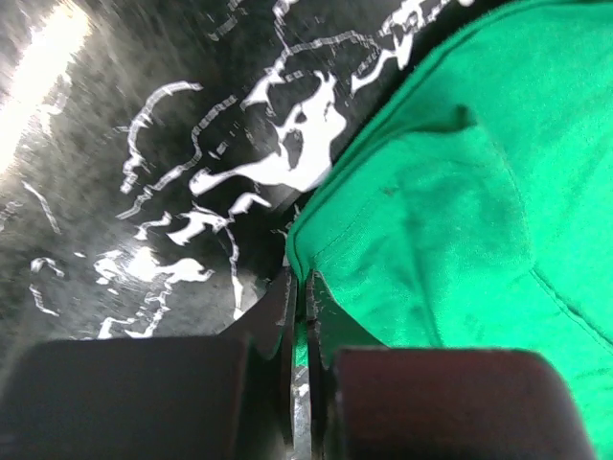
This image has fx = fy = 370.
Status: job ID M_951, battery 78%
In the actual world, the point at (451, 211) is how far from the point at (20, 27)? Approx. 15.4 cm
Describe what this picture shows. A dark gripper is closed at the edge of a bright green cloth lying on a shiny black surface with white marble-like veins.
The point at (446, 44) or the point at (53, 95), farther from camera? The point at (446, 44)
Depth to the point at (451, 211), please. Approx. 15.9 cm
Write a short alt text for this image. Gripper at edge of green cloth
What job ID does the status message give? M_951
